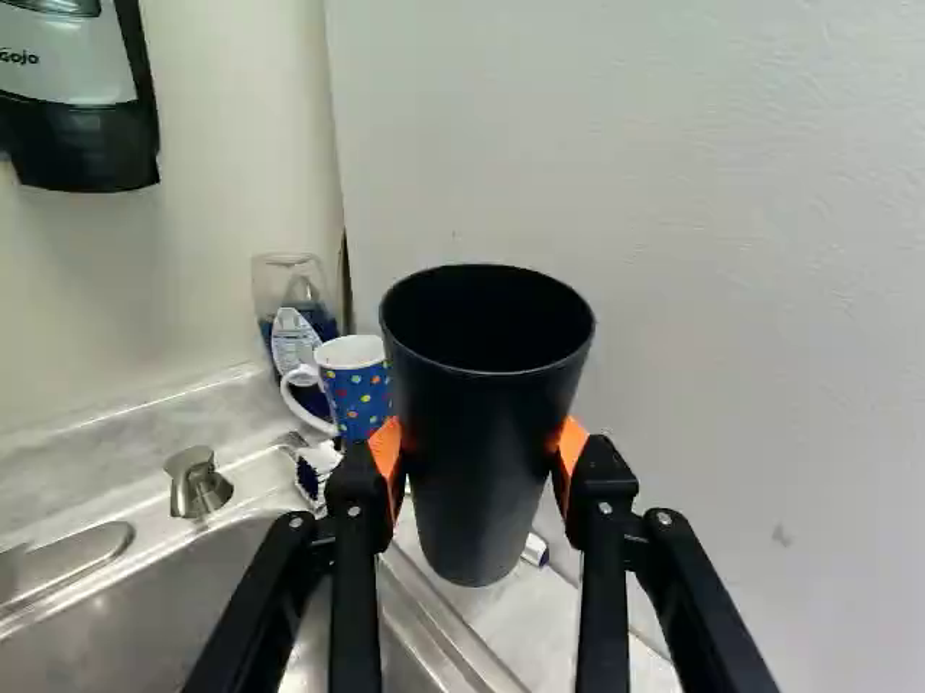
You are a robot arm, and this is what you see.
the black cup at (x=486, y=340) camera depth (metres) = 0.18
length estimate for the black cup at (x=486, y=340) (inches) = 6
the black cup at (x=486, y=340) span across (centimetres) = 7
